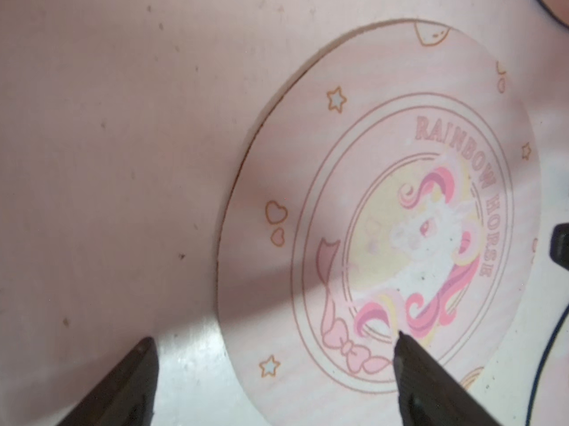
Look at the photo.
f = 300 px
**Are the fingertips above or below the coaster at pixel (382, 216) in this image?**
below

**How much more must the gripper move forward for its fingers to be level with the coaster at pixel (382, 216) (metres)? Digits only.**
0.044

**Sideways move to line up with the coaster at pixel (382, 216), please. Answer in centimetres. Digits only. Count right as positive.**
4.7

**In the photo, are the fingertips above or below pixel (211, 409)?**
above

